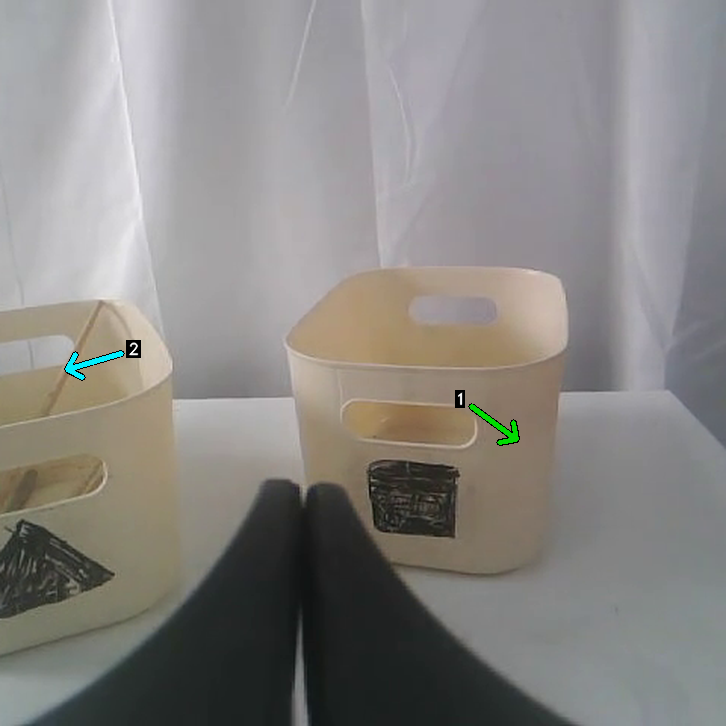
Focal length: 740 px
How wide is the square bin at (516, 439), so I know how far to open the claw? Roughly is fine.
roughly 16 cm
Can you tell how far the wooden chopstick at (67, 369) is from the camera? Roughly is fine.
roughly 62 cm
